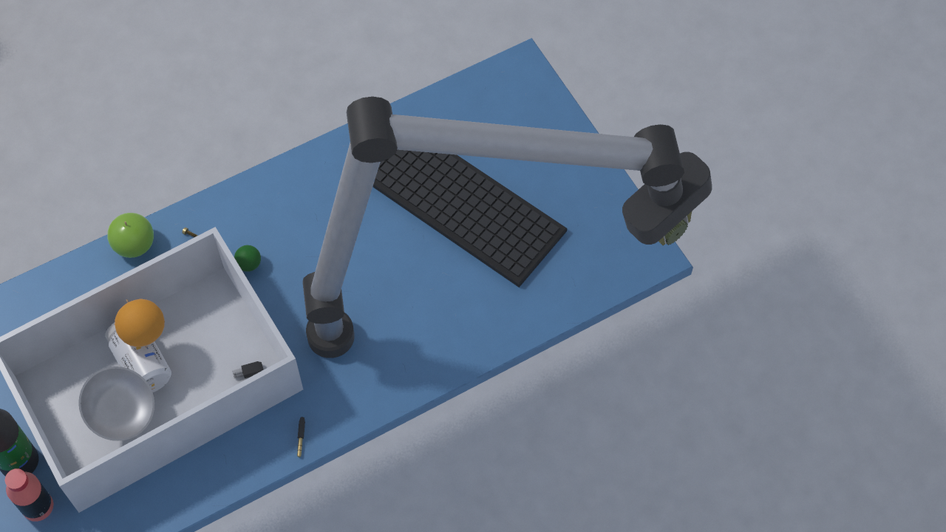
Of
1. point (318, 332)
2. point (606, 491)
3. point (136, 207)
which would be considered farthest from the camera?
point (136, 207)

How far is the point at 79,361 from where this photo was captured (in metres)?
2.361

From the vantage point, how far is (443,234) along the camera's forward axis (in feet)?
8.084

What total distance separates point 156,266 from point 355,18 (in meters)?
1.444

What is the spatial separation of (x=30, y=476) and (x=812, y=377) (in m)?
1.697

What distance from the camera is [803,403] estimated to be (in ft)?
10.400

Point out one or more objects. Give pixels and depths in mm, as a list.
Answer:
- plug (301,435): 2299 mm
- gear (676,232): 2225 mm

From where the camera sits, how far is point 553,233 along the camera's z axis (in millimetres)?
2451

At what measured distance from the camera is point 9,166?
11.245 feet

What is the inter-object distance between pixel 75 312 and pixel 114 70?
1.378m

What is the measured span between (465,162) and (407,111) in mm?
149

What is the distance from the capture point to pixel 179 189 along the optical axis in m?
3.401

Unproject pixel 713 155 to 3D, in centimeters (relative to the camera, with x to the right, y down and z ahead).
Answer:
(54.8, -25.2, 344.6)

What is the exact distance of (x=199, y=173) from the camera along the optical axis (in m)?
3.421

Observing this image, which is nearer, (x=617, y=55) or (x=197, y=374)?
(x=197, y=374)

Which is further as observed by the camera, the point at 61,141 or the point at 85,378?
the point at 61,141

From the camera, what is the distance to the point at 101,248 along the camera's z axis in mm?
2456

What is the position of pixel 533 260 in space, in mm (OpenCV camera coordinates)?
(98, -9, 2432)
